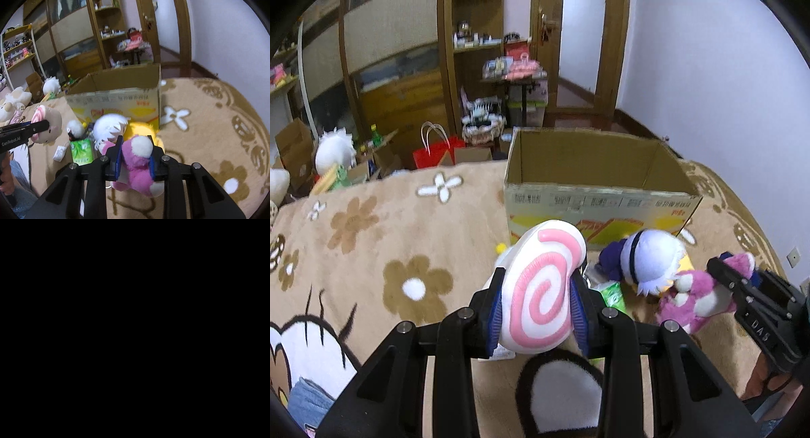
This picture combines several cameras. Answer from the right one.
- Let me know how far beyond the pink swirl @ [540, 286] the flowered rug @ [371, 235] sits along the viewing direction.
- 18.6 centimetres behind.
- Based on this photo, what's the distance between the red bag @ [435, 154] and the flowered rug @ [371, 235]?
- Roughly 56.4 centimetres.
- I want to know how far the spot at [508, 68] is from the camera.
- The spot at [508, 68] sits about 90.9 centimetres away.
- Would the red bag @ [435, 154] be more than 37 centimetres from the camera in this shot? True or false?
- true
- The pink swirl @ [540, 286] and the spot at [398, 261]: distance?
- roughly 26.2 centimetres
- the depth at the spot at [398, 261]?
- Looks like 25.3 centimetres.
